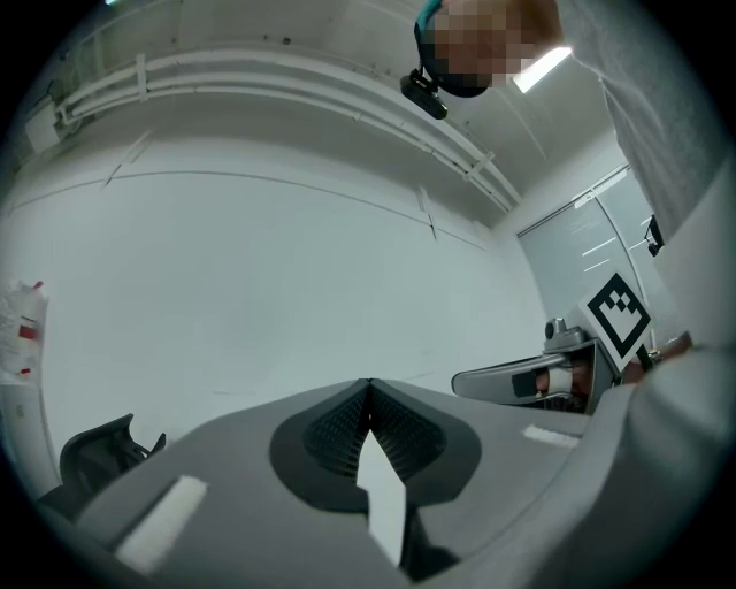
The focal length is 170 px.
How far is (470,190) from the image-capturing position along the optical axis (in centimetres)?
215.6

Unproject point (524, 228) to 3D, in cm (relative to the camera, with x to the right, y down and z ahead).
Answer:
(196.7, -80.0, 167.5)

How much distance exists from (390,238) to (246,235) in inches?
32.47

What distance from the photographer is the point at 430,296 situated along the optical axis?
1.075 meters

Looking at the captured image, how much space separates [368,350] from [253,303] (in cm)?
53.5

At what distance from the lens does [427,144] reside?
1184 mm

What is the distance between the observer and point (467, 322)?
1.162 meters

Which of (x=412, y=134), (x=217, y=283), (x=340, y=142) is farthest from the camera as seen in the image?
(x=340, y=142)

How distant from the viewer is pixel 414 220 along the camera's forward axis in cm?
130.7

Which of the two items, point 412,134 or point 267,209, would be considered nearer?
point 267,209

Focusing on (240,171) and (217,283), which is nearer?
(217,283)

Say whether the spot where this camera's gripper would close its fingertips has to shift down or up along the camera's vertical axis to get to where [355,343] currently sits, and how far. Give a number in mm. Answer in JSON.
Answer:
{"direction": "down", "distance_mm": 179}

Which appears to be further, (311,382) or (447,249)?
(447,249)

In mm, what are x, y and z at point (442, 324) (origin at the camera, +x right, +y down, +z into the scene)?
(464, 210, 1037)

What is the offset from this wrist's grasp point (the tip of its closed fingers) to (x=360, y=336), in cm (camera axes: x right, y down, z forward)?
(-4.6, 15.2, 67.0)

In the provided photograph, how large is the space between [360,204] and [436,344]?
3.356 ft

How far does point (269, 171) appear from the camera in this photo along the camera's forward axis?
87.6 centimetres

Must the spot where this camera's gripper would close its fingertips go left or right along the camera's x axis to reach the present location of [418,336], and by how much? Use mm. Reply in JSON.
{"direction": "right", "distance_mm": 265}

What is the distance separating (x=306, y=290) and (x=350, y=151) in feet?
4.837

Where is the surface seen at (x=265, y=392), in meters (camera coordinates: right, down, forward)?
(-0.380, 0.372, 0.529)

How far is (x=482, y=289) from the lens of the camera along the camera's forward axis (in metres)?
1.421

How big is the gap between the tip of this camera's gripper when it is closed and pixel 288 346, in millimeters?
632

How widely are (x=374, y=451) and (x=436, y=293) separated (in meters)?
0.955

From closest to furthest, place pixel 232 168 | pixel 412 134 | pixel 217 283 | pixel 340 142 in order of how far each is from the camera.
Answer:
pixel 217 283 → pixel 232 168 → pixel 412 134 → pixel 340 142

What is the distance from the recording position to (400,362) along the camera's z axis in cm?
82.1

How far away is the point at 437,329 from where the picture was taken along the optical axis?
1.005 meters

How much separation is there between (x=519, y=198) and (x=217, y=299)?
9.977 feet
